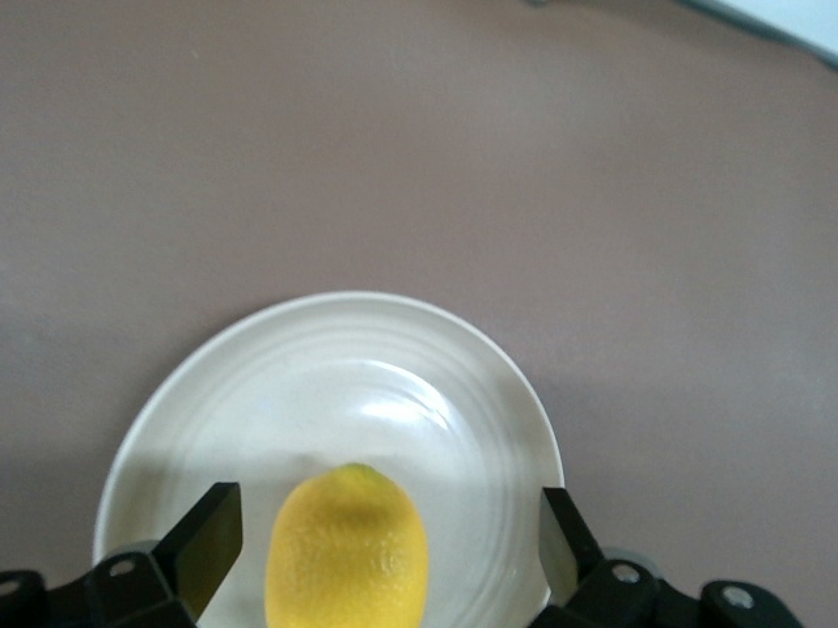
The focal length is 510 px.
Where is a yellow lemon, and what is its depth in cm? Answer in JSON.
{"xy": [347, 550], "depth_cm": 17.0}
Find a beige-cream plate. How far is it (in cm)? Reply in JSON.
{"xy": [393, 368], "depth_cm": 23.7}
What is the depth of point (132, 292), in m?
0.212
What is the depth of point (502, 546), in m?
0.246
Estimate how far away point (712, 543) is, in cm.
30.1
